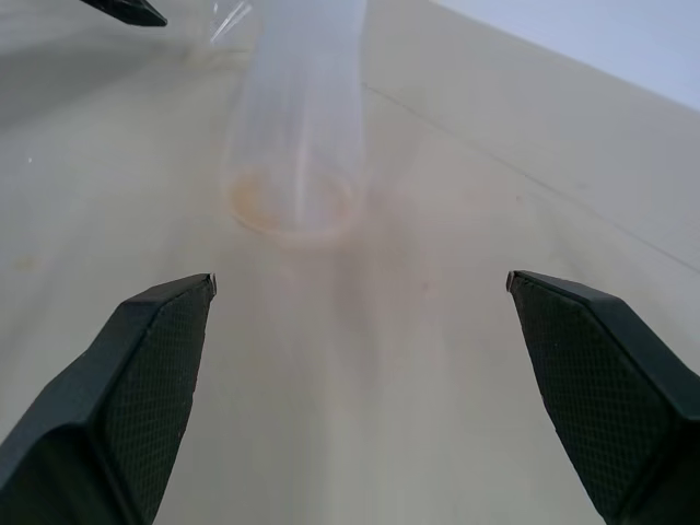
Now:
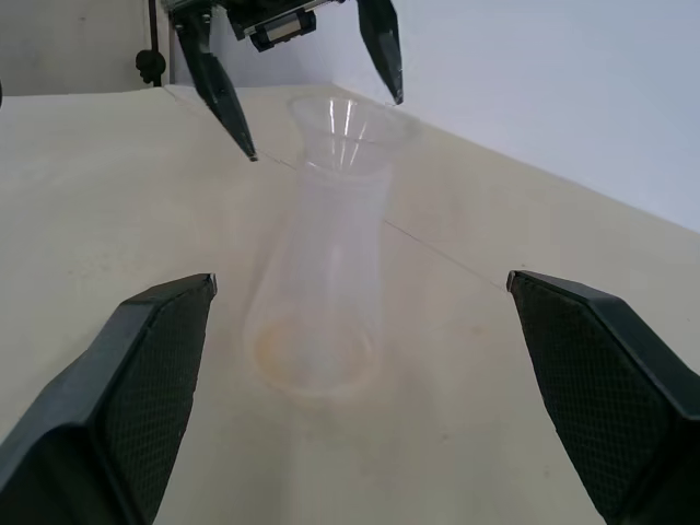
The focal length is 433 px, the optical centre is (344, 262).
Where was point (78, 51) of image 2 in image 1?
out of view
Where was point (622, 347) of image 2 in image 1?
on the gripper
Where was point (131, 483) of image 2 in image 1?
on the gripper
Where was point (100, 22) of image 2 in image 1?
out of view
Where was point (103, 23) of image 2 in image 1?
out of view
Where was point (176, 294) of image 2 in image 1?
on the gripper
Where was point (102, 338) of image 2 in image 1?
on the gripper
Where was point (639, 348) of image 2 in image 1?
on the gripper
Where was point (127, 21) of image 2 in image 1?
out of view
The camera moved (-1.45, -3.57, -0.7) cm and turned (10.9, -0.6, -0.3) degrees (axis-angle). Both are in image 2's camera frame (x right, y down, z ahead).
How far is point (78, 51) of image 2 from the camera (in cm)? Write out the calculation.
Match in image 1: out of view, so can't triangulate
Estimated depth ≈ 85.3 cm
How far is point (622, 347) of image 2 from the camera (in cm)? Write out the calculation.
Match in image 1: it moves with the camera, so can't triangulate
Estimated depth ≈ 6.5 cm
